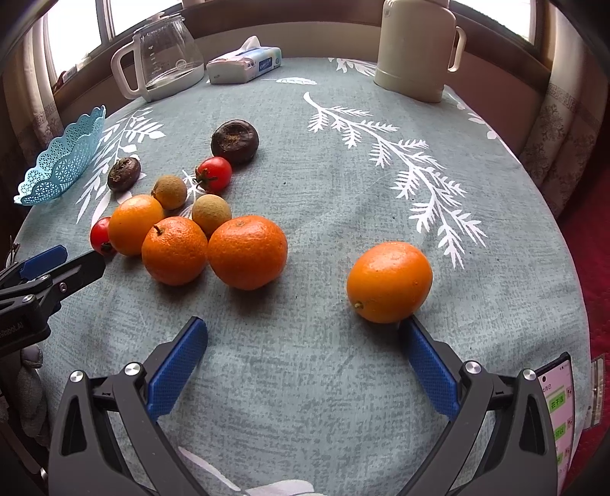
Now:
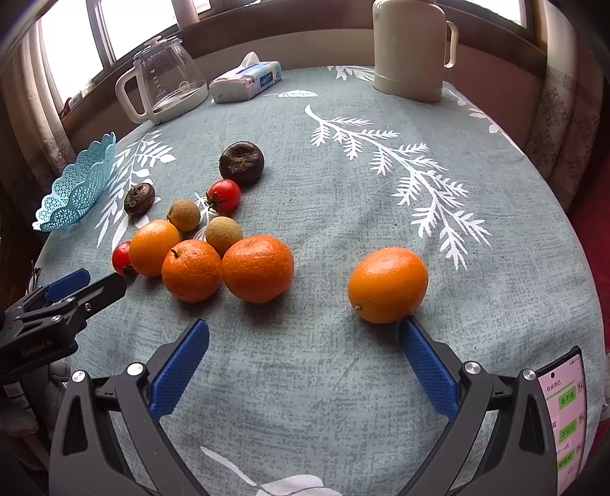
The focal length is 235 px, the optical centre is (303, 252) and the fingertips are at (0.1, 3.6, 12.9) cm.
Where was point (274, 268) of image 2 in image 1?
[268, 251]
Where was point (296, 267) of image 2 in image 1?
[288, 253]
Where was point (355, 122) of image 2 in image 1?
[354, 112]
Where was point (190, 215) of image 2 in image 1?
[177, 191]
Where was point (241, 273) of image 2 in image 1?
[230, 255]
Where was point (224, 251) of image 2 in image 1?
[212, 231]
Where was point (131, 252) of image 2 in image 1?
[111, 228]
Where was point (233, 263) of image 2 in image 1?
[223, 243]
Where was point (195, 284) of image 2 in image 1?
[178, 265]
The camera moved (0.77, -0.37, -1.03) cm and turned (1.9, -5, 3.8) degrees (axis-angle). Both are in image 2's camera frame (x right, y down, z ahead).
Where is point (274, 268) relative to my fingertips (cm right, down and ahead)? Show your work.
Same point in image 1: (268, 251)
Lens distortion: small
With the camera's turn undone = (268, 251) rotated by (-1.9, 5, -3.8) degrees = (289, 260)
Disparity in x = 289 - 274 = 15 px
Pixels from centre = 289 - 303 = -14 px
Depth = (focal length × move right - pixels from centre × move ahead) / disparity = (235 × 0.77 - (-14) × (-1.03)) / 15 = (180.95 - 14.42) / 15 = 166.53 / 15 = 11.1 cm
Right of the camera = (x - centre x) × depth / focal length = (274 - 303) × 11.1 / 235 = -1.4 cm
Down from the camera = (y - centre y) × depth / focal length = (268 - 252) × 11.1 / 235 = 0.8 cm
From the fingertips = (right, down, depth) - fingertips = (-1.4, 0.8, 11.1) - (0.1, 3.6, 12.9) = (-1.5, -2.8, -1.8) cm
Between the fingers? no
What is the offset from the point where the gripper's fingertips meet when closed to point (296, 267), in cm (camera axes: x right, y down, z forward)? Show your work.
Same point in image 1: (288, 253)
Lens distortion: small
With the camera's turn undone = (288, 253) rotated by (-1.9, 5, -3.8) degrees = (309, 261)
Disparity in x = 309 - 296 = 13 px
Pixels from centre = 309 - 303 = 6 px
Depth = (focal length × move right - pixels from centre × move ahead) / disparity = (235 × 0.77 - 6 × (-1.03)) / 13 = (180.95 - (-6.18)) / 13 = 187.13 / 13 = 14.4 cm
Right of the camera = (x - centre x) × depth / focal length = (296 - 303) × 14.4 / 235 = -0.4 cm
Down from the camera = (y - centre y) × depth / focal length = (267 - 252) × 14.4 / 235 = 0.9 cm
From the fingertips = (right, down, depth) - fingertips = (-0.4, 0.9, 14.4) - (0.1, 3.6, 12.9) = (-0.5, -2.7, 1.5) cm
Between the fingers? no
